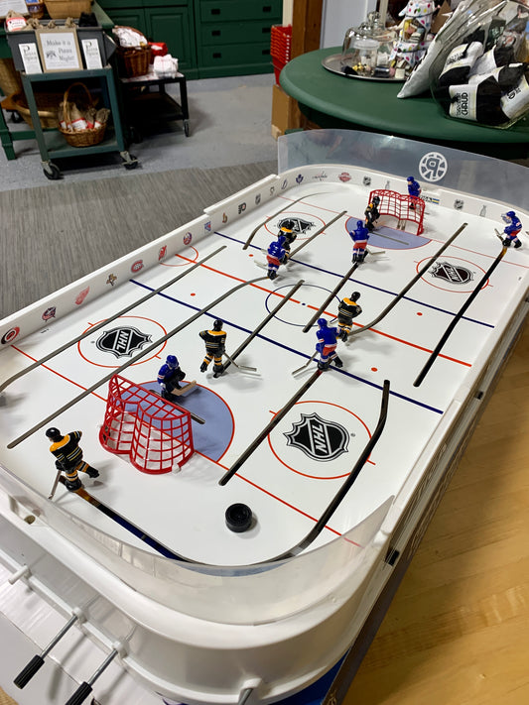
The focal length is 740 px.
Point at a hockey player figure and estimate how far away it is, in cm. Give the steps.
Pixel: (69, 457)
Endpoints: (54, 427), (81, 486)
Size in pixels = √((81 − 54)² + (486 − 427)²) = 65 px
Actual size ≈ 5.8 cm
Depth = focal length × actual size ÷ size in pixels = 740 × 5.8 ÷ 65 = 66.0 cm
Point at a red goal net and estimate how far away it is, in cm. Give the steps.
Pixel: (146, 427)
Endpoints: (108, 395), (185, 461)
Size in pixels = √((185 − 108)² + (461 − 395)²) = 101 px
Actual size ≈ 9.7 cm
Depth = focal length × actual size ÷ size in pixels = 740 × 9.7 ÷ 101 = 71.1 cm
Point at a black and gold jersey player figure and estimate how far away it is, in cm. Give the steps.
Pixel: (214, 347)
Endpoints: (213, 376), (217, 318)
Size in pixels = √((217 − 213)² + (376 − 318)²) = 58 px
Actual size ≈ 5.8 cm
Depth = focal length × actual size ÷ size in pixels = 740 × 5.8 ÷ 58 = 74.0 cm
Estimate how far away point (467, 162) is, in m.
1.008
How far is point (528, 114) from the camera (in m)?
1.012
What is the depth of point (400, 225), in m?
0.991
